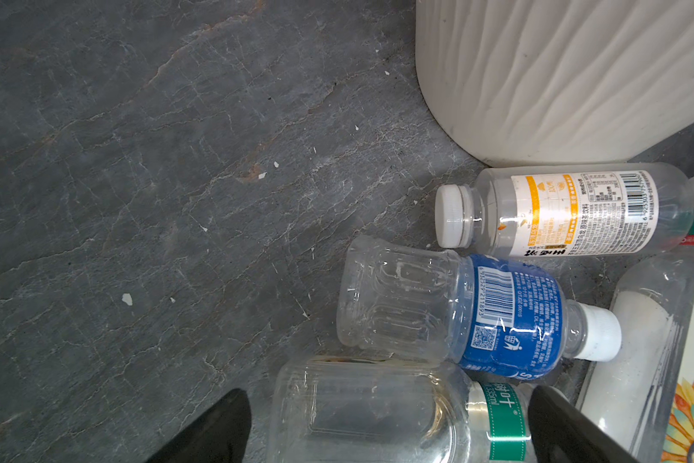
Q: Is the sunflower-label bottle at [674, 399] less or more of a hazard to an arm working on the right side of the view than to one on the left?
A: more
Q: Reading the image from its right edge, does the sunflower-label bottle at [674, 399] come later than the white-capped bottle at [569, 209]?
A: no
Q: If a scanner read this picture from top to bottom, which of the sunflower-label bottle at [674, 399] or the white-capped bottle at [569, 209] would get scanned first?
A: the white-capped bottle
